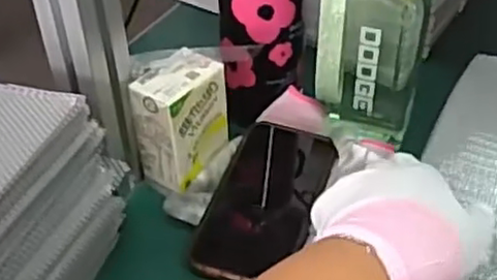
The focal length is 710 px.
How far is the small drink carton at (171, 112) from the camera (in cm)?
56.7
